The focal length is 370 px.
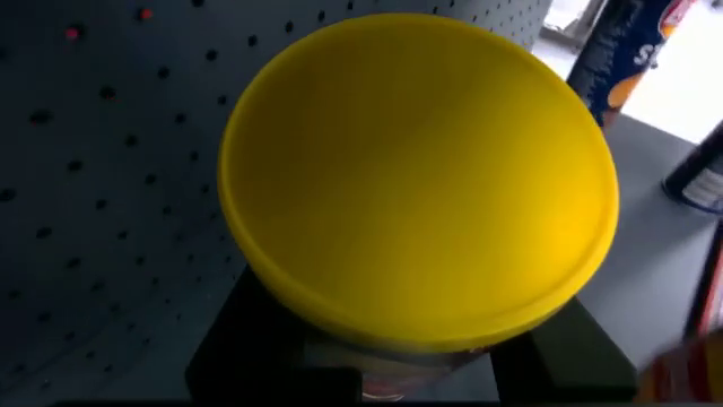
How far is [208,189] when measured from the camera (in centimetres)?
25.0

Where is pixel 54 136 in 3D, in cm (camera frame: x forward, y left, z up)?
(17.1, 14.7, 3.6)

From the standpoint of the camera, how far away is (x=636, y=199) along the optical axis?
0.401 meters

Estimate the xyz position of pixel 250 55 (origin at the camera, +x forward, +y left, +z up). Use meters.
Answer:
(0.228, 0.072, 0.098)

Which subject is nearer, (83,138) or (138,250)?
(83,138)

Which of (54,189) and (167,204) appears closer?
(54,189)

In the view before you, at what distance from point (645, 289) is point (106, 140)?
1.352ft

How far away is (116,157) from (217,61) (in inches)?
3.07

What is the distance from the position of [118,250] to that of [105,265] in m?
0.011

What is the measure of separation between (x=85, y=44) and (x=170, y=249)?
0.432 ft

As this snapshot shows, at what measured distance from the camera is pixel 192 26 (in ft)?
0.640

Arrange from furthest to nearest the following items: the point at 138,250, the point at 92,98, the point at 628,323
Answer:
the point at 628,323
the point at 138,250
the point at 92,98

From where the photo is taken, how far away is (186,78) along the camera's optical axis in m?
0.205

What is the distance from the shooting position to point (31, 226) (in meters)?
0.182

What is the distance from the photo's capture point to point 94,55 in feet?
0.553

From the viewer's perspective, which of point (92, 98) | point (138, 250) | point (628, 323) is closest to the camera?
point (92, 98)

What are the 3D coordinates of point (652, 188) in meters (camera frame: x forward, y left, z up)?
(0.415, -0.325, 0.028)

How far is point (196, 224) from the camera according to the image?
255 mm

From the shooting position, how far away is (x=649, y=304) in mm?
308

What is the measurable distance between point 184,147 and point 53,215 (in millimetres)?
74

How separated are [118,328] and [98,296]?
1.24 inches

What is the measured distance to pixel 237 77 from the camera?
0.229 meters

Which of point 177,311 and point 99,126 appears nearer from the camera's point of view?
point 99,126
